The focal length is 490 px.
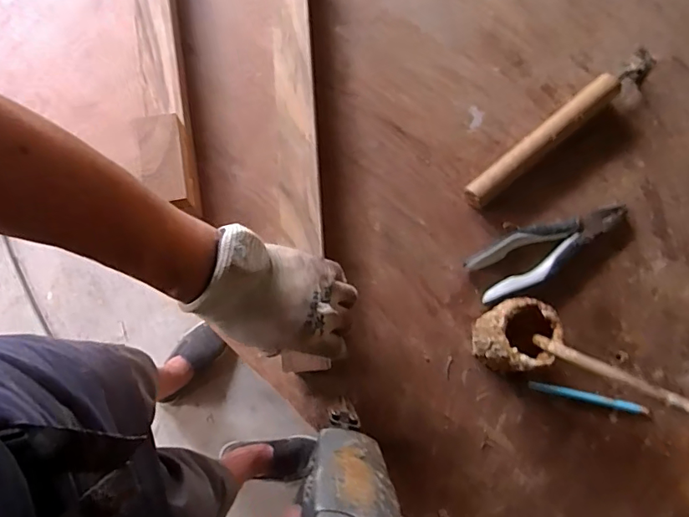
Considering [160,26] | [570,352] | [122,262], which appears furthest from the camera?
[160,26]

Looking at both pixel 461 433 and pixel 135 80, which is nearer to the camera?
pixel 461 433

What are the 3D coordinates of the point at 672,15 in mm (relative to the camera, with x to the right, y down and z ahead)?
(445, -329, 664)

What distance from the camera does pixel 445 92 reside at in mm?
633

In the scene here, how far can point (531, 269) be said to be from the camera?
22.11 inches

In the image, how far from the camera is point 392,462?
52.6cm

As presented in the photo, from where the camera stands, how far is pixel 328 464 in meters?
0.329

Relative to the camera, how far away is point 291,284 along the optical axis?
41.8cm

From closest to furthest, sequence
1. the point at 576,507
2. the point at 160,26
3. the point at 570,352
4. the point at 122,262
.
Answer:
the point at 122,262, the point at 570,352, the point at 576,507, the point at 160,26

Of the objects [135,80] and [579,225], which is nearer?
[579,225]

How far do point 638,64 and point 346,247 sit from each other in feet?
1.382

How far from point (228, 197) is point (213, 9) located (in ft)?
0.892

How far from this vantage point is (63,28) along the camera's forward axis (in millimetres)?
686

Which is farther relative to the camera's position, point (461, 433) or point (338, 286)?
point (461, 433)

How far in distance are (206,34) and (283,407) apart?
969mm

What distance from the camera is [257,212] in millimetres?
601

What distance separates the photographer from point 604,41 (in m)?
0.650

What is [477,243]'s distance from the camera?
23.10 inches

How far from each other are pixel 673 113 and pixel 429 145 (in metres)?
0.314

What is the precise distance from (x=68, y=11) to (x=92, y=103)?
167mm

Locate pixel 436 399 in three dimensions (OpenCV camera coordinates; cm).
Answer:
(10.1, 15.5, 53.8)

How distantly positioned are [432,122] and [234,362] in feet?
3.230

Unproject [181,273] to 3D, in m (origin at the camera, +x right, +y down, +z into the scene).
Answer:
(-0.124, 0.012, 0.371)
